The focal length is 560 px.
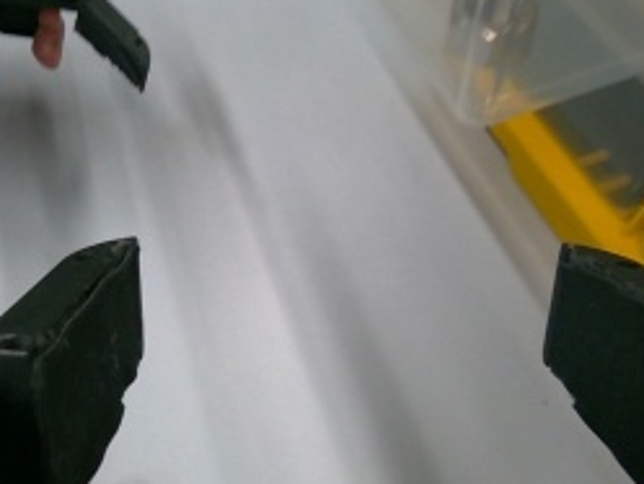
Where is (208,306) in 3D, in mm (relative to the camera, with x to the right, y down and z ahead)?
(-52, 29, 255)

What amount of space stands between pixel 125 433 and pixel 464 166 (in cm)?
20.4

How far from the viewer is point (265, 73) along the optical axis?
0.33 m

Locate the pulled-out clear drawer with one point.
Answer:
[572,9]

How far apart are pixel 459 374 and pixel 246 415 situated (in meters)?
0.09

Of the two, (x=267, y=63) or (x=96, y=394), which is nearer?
(x=96, y=394)

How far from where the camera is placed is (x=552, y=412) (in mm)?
229

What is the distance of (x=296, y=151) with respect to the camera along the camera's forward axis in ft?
0.99

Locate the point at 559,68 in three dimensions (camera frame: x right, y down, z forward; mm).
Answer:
(57, -42, 138)

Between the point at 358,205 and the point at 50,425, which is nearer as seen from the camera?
the point at 50,425

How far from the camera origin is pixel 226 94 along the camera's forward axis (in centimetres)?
32.4

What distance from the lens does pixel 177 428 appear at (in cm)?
22.7

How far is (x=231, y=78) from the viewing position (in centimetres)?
33.0

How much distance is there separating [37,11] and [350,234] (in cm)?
17.2

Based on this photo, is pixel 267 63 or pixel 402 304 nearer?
pixel 402 304

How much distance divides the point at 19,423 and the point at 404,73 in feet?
1.00

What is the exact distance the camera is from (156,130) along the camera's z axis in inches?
12.23

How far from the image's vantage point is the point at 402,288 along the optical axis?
25.8cm
